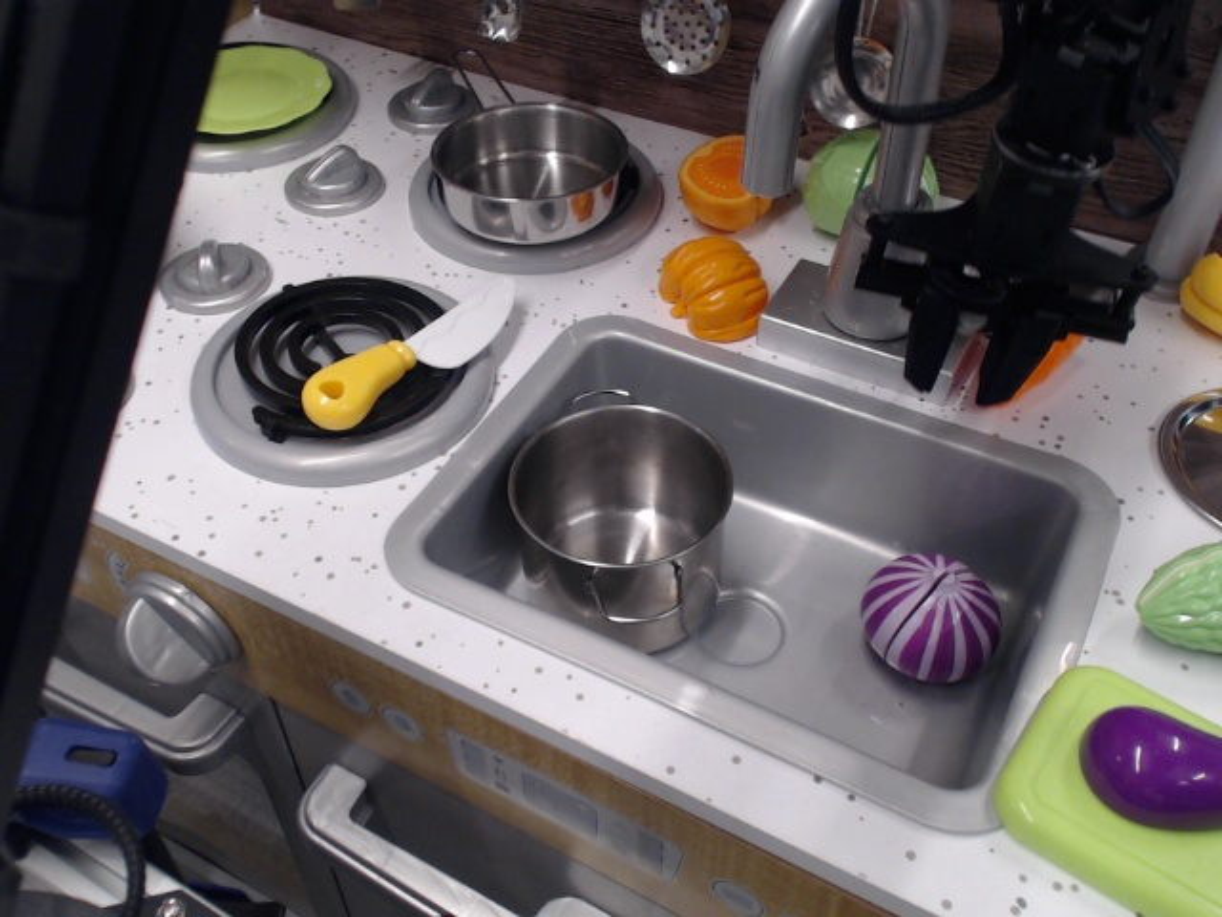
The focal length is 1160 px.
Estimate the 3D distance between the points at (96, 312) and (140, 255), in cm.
1.0
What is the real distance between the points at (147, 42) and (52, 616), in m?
0.09
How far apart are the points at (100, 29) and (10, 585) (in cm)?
8.2
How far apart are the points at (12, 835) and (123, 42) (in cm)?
13.5
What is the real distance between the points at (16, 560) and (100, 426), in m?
0.02
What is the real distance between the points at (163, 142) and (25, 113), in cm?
1.6
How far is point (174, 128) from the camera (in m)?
0.15
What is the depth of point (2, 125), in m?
0.14
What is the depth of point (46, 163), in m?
0.14
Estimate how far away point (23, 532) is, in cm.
16.5
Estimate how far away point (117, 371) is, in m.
0.16
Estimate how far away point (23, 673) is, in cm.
18.0
